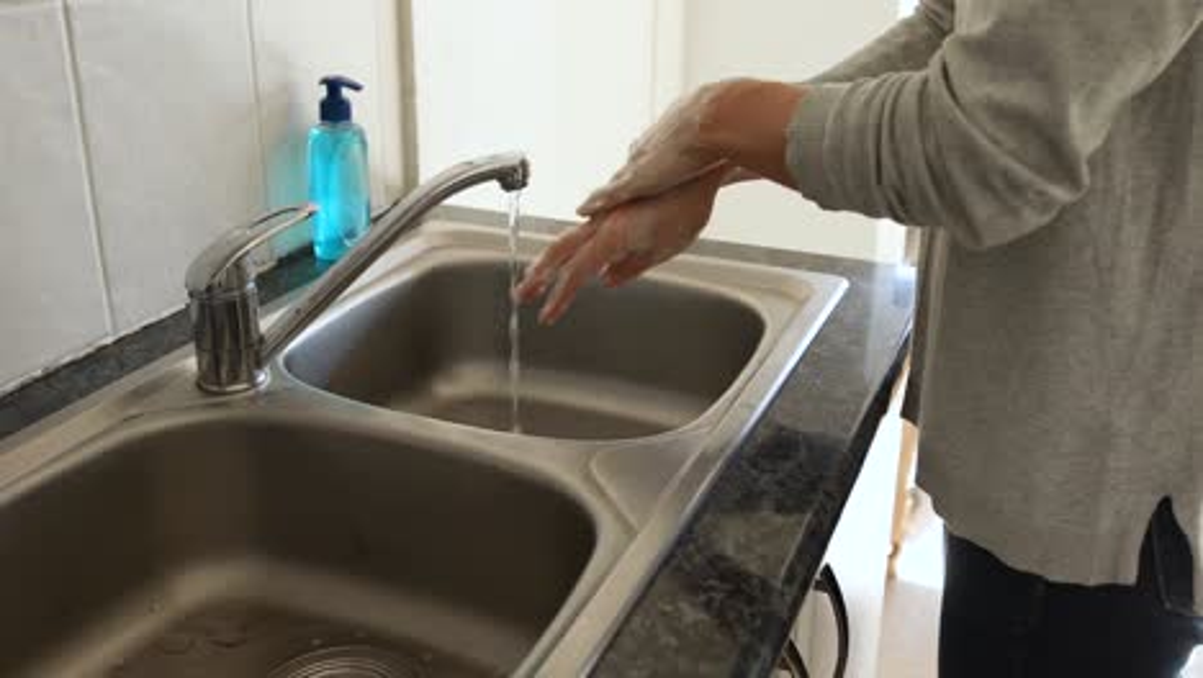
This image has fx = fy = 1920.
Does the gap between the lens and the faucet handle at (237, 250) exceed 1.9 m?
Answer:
No.
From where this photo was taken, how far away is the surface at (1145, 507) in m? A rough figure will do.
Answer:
1.3 m from the camera.
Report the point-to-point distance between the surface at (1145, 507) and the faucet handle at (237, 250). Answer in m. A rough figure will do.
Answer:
0.6 m
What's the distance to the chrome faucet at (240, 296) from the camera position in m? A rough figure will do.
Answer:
Close to 1.4 m.
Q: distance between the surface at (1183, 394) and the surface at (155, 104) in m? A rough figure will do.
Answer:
0.8 m or so.
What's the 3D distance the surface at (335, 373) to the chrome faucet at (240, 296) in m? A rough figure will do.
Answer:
Around 0.2 m.
